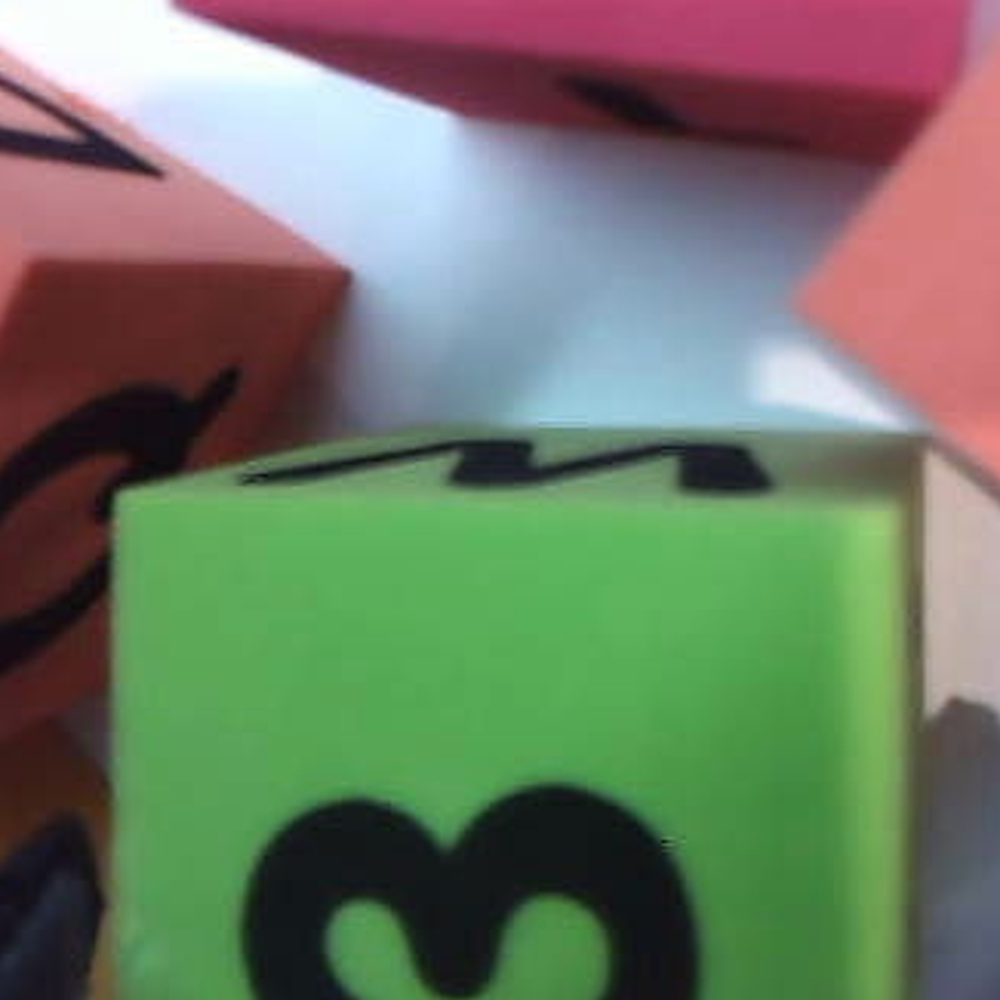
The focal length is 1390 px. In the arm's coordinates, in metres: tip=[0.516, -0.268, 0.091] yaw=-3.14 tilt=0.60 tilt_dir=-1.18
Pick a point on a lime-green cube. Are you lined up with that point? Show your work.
Lime-green cube: at (515, 758)
Where the gripper would land, going straight down: (551, 877)
Gap right in the image: about 0.001 m
Gap up in the image: about 0.011 m
Image right, in the arm's axes = (cos(yaw), sin(yaw)) = (cos(-3.14), sin(-3.14)) = (-1.000, -0.002)
Image up, in the arm's axes = (-sin(yaw), cos(yaw)) = (0.002, -1.000)
Move = gap right * image right + gap up * image up = 0.001 * (-1.000, -0.002) + 0.011 * (0.002, -1.000) = (-0.001, -0.011) m
New position = tip + move = (0.516, -0.268) + (-0.001, -0.011) = (0.515, -0.279) m
Distance to move = sqrt((-0.001)^2 + (-0.011)^2) = 0.011 m
Lined up (within 0.02 m)? 0.011 < 0.02, so yes
